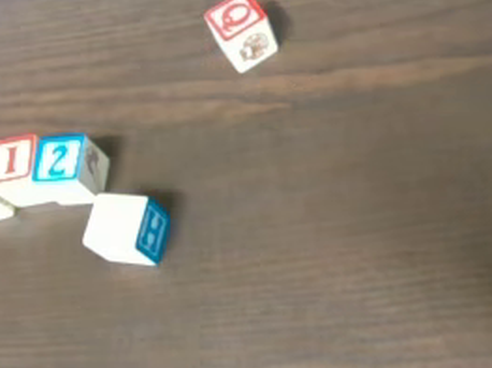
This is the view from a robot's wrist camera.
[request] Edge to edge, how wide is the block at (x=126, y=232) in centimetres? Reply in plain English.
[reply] I'd put it at 4.2cm.
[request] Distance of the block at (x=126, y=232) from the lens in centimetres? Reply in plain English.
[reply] About 31.6cm.
